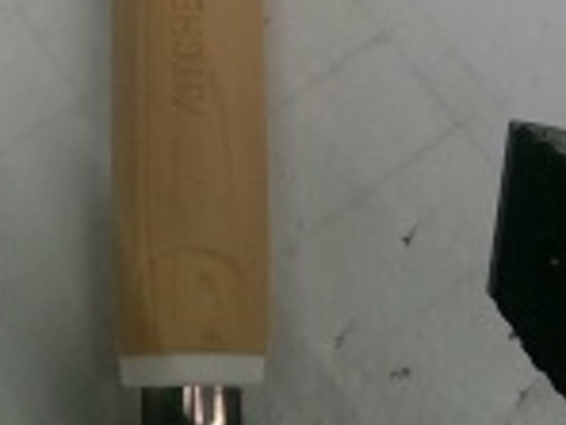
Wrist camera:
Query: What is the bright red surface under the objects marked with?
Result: The surface is pale grey or white, not bright red, and it has dark specks and faint lines on it.
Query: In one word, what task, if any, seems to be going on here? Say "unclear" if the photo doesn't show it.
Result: Unclear
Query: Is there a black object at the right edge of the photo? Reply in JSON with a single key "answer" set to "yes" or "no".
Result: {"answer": "yes"}
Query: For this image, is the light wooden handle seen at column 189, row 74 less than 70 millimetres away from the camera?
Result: nope
